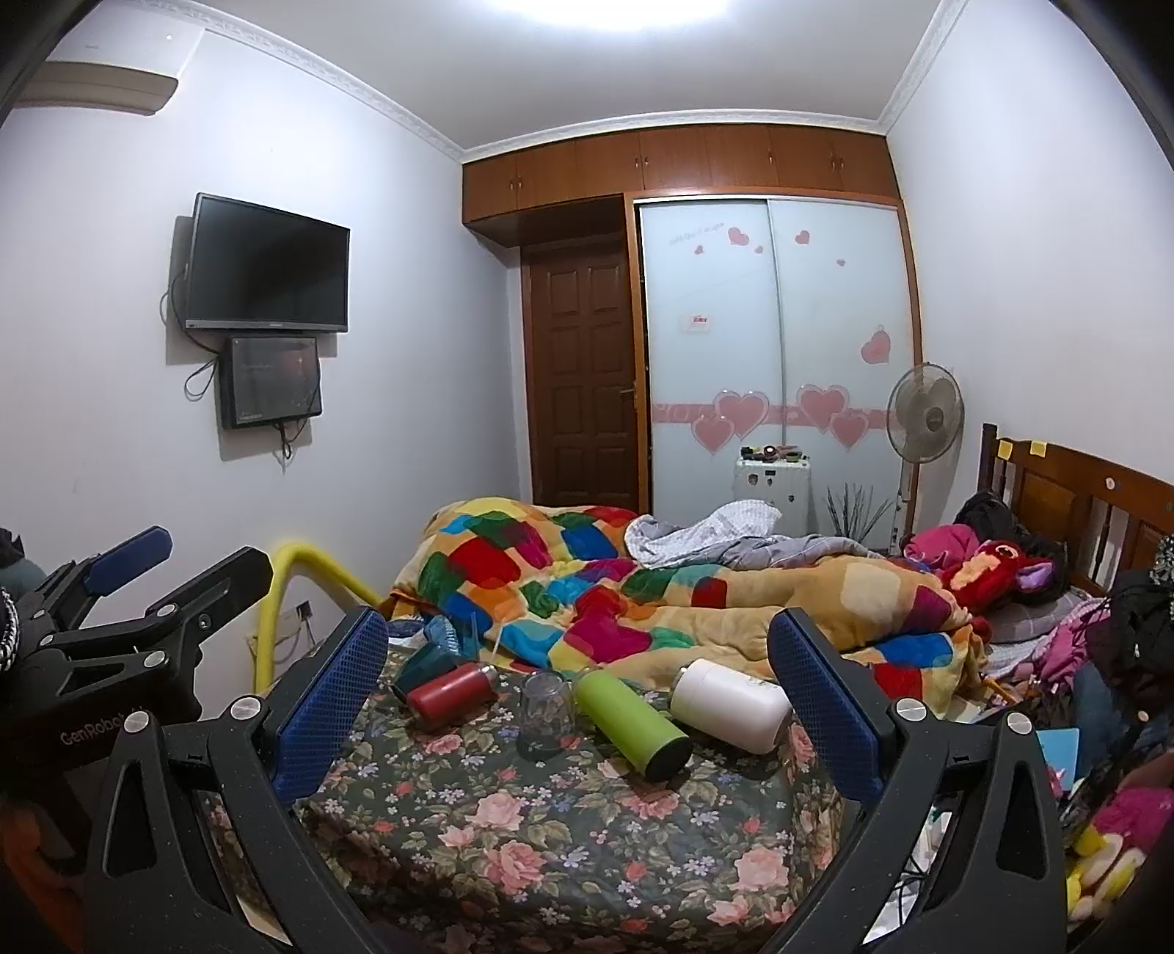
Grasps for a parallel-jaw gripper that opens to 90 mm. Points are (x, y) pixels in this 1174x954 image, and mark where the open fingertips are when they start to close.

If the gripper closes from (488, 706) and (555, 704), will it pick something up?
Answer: No

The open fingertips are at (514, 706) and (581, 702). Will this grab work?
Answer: Yes

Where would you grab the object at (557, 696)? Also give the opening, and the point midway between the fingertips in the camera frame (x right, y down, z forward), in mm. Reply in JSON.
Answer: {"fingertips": [[512, 708], [581, 699]], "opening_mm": 85, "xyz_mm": [-31, 265, 505]}

